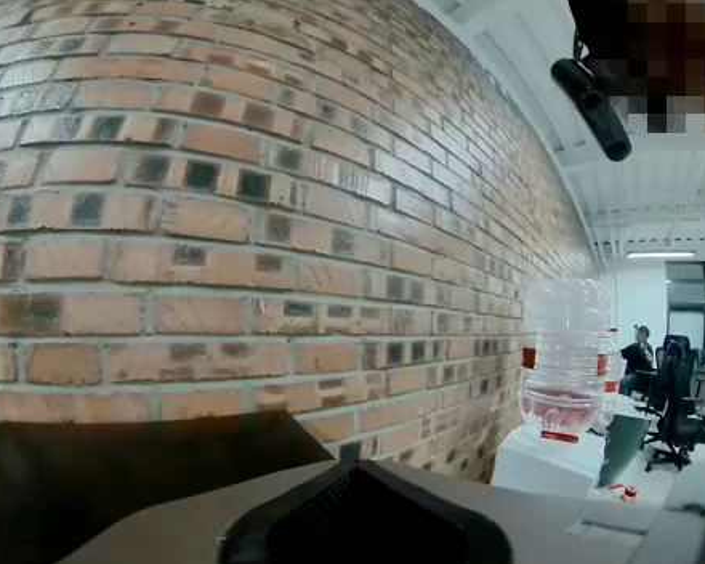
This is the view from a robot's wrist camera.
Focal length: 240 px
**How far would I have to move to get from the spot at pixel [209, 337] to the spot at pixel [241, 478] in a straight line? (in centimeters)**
18.2

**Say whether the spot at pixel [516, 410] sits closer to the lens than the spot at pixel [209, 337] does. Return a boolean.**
False

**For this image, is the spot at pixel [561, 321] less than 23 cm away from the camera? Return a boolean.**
False

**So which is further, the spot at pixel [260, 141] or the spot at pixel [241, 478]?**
spot at pixel [260, 141]

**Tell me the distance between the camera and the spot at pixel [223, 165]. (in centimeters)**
30.7

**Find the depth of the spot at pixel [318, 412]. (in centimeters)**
33.9

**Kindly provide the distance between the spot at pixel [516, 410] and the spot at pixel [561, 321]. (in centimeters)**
52.3

